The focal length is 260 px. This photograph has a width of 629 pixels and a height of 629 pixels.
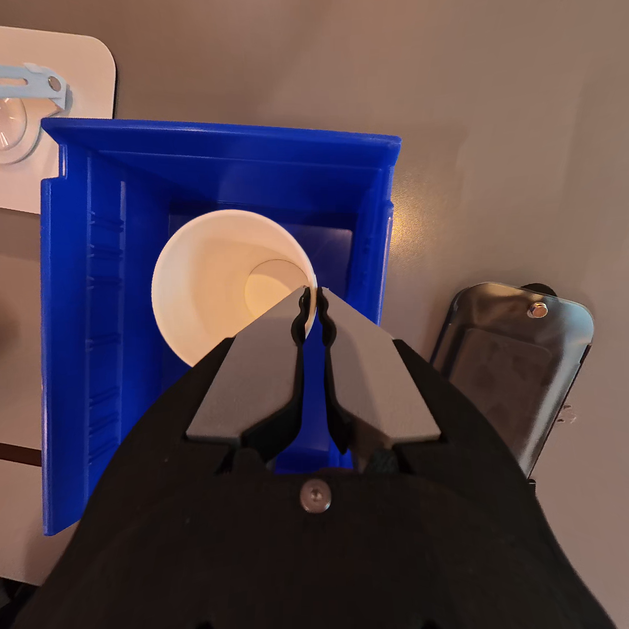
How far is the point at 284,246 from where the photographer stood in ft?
0.493

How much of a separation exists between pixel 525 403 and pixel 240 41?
0.411m

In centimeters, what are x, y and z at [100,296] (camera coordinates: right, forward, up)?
(-16.3, 20.1, 1.4)

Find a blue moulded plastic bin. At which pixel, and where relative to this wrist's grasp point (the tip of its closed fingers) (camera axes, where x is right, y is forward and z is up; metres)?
[102, 306], offset (-0.163, 0.051, -0.009)

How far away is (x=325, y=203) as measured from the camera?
0.740 ft

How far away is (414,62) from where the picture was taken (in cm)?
22.6

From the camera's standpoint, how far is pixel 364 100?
0.763 feet

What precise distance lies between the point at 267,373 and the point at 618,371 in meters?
0.322

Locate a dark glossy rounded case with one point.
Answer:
(511, 367)

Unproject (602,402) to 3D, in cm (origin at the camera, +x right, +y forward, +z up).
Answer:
(25.9, 23.7, -7.9)

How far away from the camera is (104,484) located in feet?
0.179

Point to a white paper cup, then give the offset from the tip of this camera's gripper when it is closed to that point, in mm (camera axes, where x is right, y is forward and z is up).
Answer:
(218,285), offset (-64, 24, 5)

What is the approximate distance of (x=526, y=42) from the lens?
216 mm

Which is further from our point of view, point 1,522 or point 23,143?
point 1,522

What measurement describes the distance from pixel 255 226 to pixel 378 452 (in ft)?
0.402

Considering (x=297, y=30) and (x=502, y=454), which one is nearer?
(x=502, y=454)

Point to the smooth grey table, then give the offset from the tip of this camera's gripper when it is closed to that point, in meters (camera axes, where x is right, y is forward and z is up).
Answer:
(476,102), offset (0.138, 0.072, 0.166)

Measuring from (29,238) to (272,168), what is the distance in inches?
11.34

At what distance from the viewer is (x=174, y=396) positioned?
73 mm

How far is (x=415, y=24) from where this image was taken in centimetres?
22.3

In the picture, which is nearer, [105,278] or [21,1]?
[105,278]
